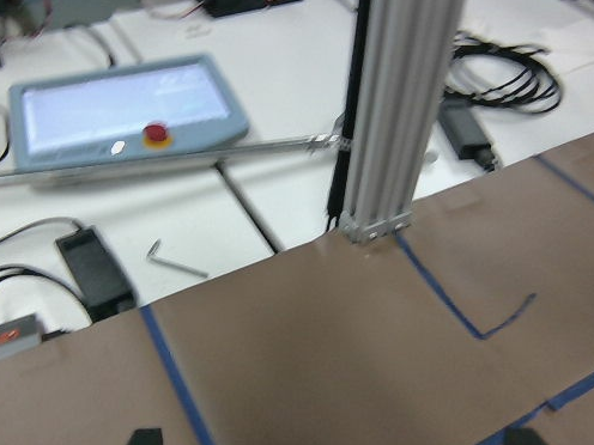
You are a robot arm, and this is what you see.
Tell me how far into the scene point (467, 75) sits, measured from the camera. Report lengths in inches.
Roughly 33 inches.
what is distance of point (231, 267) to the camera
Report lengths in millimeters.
558 millimeters.
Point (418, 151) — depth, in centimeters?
Looks like 48 centimeters.
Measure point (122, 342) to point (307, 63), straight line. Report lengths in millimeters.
My estimate is 526 millimeters.
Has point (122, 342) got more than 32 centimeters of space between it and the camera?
yes
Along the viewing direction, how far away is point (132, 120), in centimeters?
About 67 centimeters.
